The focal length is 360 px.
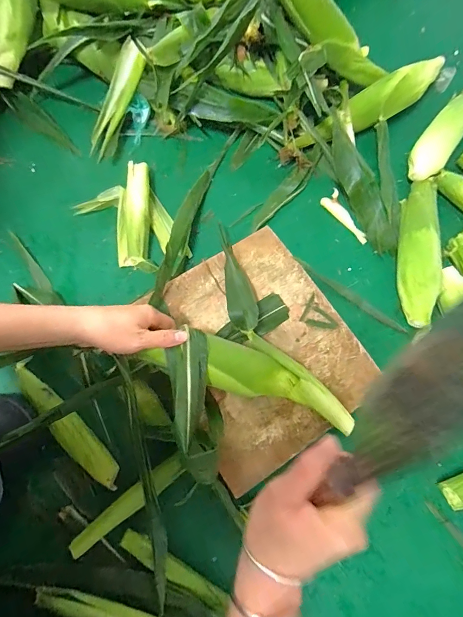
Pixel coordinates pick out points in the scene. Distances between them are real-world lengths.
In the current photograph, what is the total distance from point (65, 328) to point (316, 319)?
33.0cm

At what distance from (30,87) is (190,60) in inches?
10.53

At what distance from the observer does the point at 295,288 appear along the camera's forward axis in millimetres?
541

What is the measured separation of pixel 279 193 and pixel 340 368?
29.6 centimetres

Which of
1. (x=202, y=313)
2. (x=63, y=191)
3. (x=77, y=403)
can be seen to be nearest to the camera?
(x=77, y=403)

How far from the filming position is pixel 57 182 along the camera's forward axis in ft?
1.92

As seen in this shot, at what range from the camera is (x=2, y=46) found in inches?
22.63

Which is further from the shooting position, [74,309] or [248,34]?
[248,34]

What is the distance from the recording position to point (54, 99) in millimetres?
617

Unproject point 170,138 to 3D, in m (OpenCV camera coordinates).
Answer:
(-0.105, -0.290, 0.619)

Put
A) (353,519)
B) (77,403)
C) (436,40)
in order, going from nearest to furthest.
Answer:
(353,519) → (77,403) → (436,40)

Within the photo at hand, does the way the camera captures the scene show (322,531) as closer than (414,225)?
Yes

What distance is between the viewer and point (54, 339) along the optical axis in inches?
14.71

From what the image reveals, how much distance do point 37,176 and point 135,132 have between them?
0.18m

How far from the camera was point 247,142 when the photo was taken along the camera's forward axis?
621 millimetres

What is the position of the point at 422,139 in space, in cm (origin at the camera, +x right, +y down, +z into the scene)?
(31.3, -27.8, 59.6)

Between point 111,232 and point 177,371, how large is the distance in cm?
26.9

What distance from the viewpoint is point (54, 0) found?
554mm

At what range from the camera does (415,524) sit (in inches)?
18.47

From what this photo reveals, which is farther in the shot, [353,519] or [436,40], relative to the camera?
[436,40]

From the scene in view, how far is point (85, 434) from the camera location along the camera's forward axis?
18.34 inches

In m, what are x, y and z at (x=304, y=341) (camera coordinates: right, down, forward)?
(0.104, 0.048, 0.520)

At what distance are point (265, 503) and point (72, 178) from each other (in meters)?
0.55
